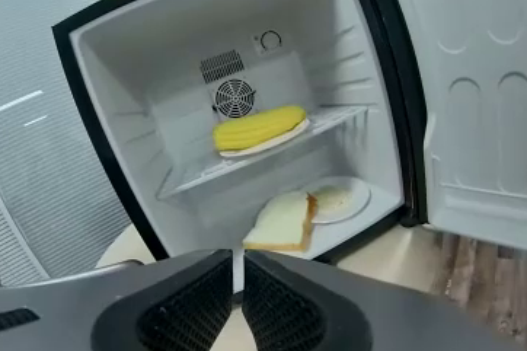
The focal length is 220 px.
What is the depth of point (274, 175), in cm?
48.4
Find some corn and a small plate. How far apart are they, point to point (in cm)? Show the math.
Corn: pixel (258, 127), depth ~ 32.6 cm
Small plate: pixel (341, 200), depth ~ 36.9 cm
Gap across the image ~ 20.0 cm
Depth gap = 36.9 - 32.6 = 4.3 cm
Total distance = sqrt(gap across the image**2 + depth gap**2) = sqrt(20.0**2 + 4.3**2) = 20.5 cm
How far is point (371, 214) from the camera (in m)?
0.32
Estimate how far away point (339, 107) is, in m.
0.39
